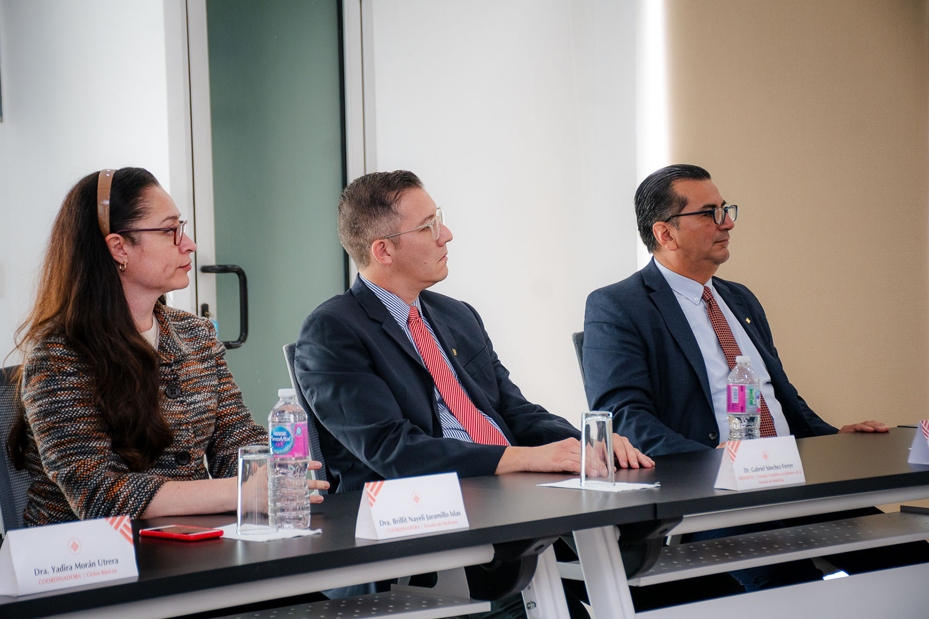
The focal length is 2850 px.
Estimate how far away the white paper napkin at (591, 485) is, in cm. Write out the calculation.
Opposite edges: (551, 482), (658, 487)
Actual size ≈ 20.6 cm
Size in pixels = √((658 − 551)² + (487 − 482)²) = 107 px
Depth = focal length × actual size ÷ size in pixels = 2850 × 20.6 ÷ 107 = 548.7 cm
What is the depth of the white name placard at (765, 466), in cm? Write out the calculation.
Opposite edges: (714, 485), (804, 477)
Actual size ≈ 17.6 cm
Size in pixels = √((804 − 714)² + (485 − 477)²) = 90 px
Depth = focal length × actual size ÷ size in pixels = 2850 × 17.6 ÷ 90 = 557.3 cm
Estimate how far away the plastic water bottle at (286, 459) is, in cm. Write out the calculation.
Opposite edges: (289, 388), (288, 528)
Actual size ≈ 26.0 cm
Size in pixels = √((289 − 288)² + (528 − 388)²) = 140 px
Depth = focal length × actual size ÷ size in pixels = 2850 × 26.0 ÷ 140 = 529.3 cm
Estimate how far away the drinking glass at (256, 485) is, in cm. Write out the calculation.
Opposite edges: (254, 445), (253, 533)
Actual size ≈ 16.0 cm
Size in pixels = √((254 − 253)² + (533 − 445)²) = 88 px
Depth = focal length × actual size ÷ size in pixels = 2850 × 16.0 ÷ 88 = 518.2 cm
